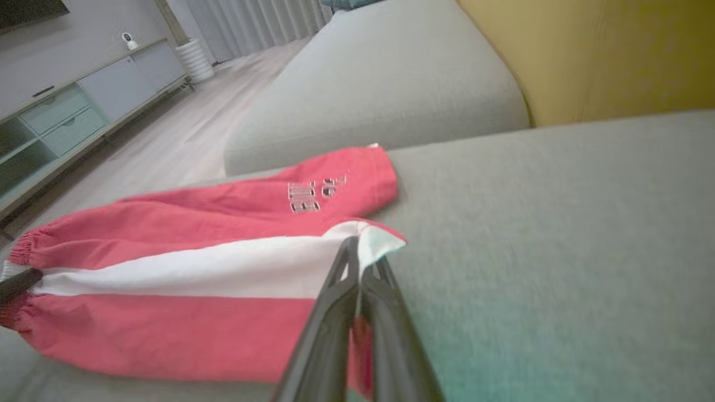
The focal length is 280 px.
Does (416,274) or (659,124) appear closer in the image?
(416,274)

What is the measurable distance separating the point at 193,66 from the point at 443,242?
3529 millimetres

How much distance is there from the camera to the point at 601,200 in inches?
6.71

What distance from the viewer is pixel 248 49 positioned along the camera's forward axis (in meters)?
3.37

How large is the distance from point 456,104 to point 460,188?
0.840ft

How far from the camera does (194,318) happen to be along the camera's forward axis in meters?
0.15

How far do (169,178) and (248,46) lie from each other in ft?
9.25

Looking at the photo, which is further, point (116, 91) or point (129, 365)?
point (116, 91)

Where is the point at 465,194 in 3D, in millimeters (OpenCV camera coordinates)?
(80, -22, 206)

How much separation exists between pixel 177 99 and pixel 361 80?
2898 millimetres

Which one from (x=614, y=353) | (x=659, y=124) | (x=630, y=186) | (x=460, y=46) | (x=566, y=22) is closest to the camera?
(x=614, y=353)

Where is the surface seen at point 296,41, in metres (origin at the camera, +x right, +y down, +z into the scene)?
(-0.706, -2.104, 3.144)

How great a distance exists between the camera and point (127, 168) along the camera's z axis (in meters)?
1.63

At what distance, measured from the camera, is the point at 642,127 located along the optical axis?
22.4 cm

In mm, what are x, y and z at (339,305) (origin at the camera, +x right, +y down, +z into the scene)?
(-5, 23, 76)

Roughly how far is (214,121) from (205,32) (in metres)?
2.43

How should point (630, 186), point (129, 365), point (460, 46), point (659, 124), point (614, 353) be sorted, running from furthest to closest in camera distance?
point (460, 46) → point (659, 124) → point (630, 186) → point (129, 365) → point (614, 353)

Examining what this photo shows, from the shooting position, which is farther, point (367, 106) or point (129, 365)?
point (367, 106)

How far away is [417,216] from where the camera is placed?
20.0 centimetres

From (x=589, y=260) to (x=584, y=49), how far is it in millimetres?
303

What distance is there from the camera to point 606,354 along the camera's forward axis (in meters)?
0.11

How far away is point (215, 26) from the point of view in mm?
3231

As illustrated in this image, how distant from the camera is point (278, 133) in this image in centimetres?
48.9
